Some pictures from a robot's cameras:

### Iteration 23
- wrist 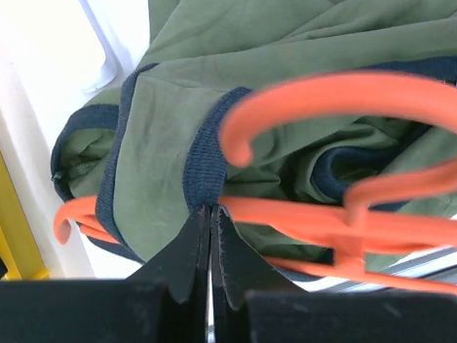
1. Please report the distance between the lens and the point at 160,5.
~0.276 m
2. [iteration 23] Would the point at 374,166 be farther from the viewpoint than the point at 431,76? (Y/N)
Y

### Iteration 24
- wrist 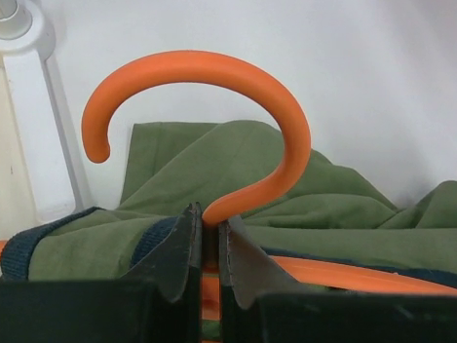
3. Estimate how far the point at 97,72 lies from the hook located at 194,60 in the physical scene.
~0.287 m
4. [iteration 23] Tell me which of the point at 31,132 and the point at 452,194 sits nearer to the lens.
The point at 452,194
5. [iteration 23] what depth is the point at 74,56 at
~0.269 m
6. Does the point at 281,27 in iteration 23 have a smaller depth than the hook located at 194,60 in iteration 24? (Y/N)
N
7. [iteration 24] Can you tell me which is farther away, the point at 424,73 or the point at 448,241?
The point at 424,73
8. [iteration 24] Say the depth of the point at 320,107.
~0.347 m
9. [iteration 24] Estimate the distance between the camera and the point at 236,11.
~0.369 m
